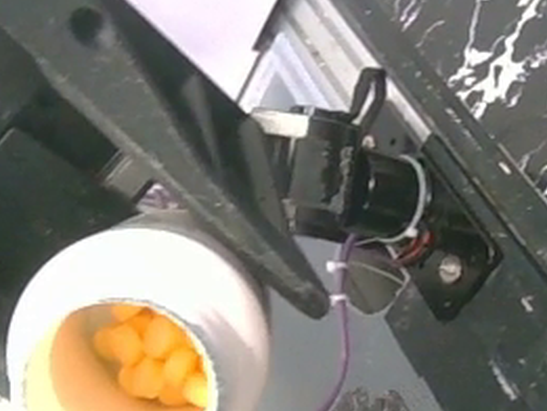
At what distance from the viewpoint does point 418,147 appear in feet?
2.059

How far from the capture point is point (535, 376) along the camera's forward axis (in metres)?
0.490

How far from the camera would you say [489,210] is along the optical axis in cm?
55.4

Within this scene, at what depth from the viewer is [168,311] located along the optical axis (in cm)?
14.9

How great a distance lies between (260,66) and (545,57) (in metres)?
0.391

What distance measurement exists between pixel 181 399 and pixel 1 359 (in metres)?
0.043

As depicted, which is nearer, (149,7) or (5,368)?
(5,368)

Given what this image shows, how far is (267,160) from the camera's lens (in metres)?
0.226

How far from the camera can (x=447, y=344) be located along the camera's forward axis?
561mm

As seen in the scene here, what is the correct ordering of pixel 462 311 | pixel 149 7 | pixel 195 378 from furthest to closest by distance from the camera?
pixel 149 7 → pixel 462 311 → pixel 195 378

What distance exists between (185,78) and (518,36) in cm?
39.6

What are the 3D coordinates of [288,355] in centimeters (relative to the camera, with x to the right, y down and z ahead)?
(1.3, 13.4, 73.1)

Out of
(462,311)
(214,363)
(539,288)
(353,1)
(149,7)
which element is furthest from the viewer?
(149,7)

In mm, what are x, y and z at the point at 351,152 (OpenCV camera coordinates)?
(51, -34, 538)

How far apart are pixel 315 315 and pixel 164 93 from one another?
2.38 inches

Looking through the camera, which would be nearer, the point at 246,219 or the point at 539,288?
the point at 246,219

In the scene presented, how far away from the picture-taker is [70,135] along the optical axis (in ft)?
0.761

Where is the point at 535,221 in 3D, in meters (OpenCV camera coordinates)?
(0.169, 0.010, 0.517)

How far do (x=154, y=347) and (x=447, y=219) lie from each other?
0.427 meters

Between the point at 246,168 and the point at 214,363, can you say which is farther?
the point at 246,168

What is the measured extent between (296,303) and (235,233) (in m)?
0.020

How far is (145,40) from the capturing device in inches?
8.06

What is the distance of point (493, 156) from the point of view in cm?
55.8
